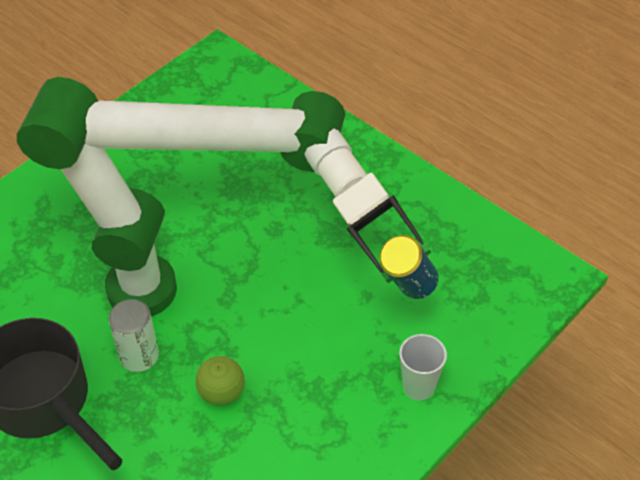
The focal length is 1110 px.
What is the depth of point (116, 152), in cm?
213.8
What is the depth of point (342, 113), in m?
1.865
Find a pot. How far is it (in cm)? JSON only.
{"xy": [41, 375], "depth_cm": 182.2}
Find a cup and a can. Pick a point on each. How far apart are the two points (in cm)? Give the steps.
Cup: pixel (421, 360), depth ≈ 179.7 cm
Can: pixel (134, 335), depth ≈ 174.3 cm
Gap in the image plane ≈ 45.9 cm
Depth gap = 179.7 - 174.3 = 5.4 cm
Distance = √(gap in the image plane² + depth gap²) = √(45.9² + 5.4²) = 46.2 cm
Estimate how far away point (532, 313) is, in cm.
190.0
